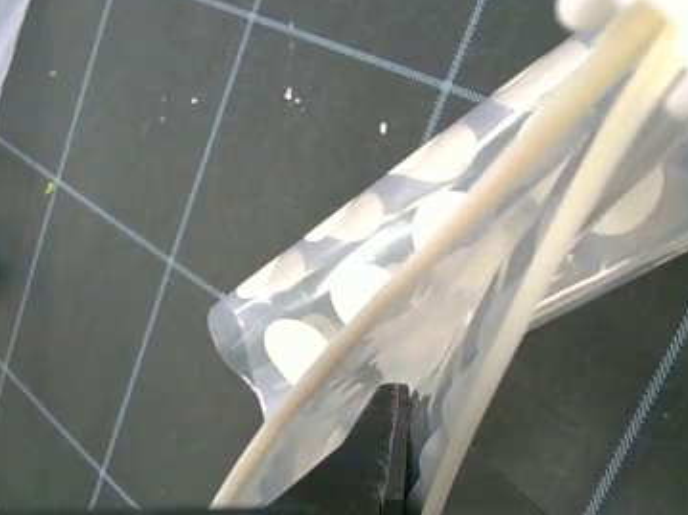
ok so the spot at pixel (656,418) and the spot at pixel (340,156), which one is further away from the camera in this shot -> the spot at pixel (340,156)
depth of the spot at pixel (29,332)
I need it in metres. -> The spot at pixel (29,332) sits about 0.405 m away.
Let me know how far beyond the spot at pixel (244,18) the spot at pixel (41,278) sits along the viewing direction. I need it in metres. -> 0.085 m.
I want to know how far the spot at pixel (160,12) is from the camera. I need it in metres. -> It's 0.353 m away.
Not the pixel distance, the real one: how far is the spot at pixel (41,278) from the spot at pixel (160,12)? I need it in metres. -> 0.149 m or so.
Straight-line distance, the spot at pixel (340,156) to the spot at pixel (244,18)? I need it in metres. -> approx 0.082 m
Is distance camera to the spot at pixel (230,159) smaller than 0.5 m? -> Yes.
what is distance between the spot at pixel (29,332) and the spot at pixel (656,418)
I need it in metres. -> Best guess: 0.325 m.
